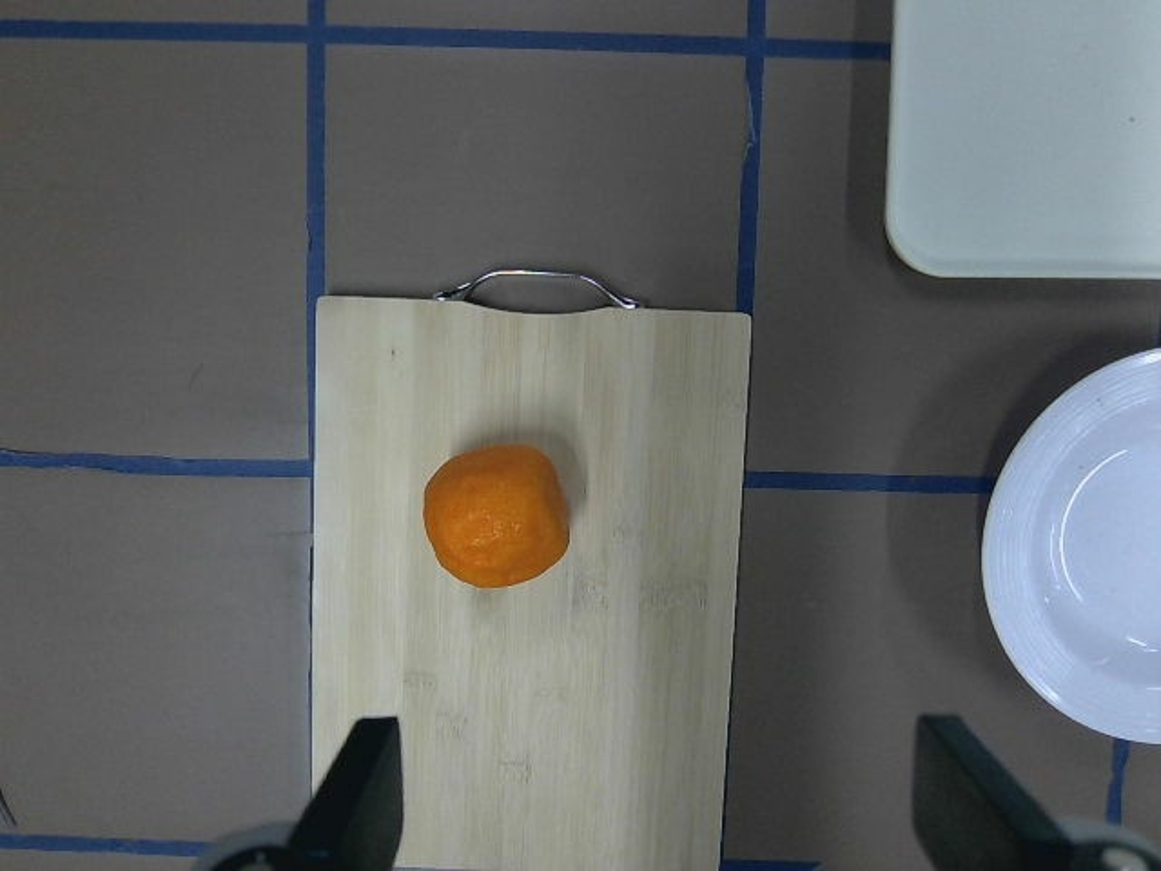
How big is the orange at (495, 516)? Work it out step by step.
Real size ≈ 7.1 cm
Opposite edges: (430, 538), (563, 494)
Apparent size = sqrt((563 - 430)^2 + (538 - 494)^2) = 140 px
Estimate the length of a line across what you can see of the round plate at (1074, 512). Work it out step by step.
Real size ≈ 18.6 cm
Opposite edges: (1071, 389), (1071, 715)
Apparent size = 715 - 389 = 326 px
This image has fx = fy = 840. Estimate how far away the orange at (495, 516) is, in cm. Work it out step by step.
Depth = focal length * real size / apparent size = 840 * 7.1 / 140 = 42.6 cm
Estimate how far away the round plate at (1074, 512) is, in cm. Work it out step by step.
Depth = focal length * real size / apparent size = 840 * 18.6 / 326 = 47.9 cm
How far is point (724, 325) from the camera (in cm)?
46.9
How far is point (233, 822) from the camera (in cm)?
50.8
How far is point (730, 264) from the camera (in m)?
0.473
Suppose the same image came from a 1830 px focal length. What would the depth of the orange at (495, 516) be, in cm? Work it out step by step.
Depth = focal length * real size / apparent size = 1830 * 7.1 / 140 = 92.8 cm
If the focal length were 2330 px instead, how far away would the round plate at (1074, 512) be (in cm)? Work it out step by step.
Depth = focal length * real size / apparent size = 2330 * 18.6 / 326 = 132.9 cm
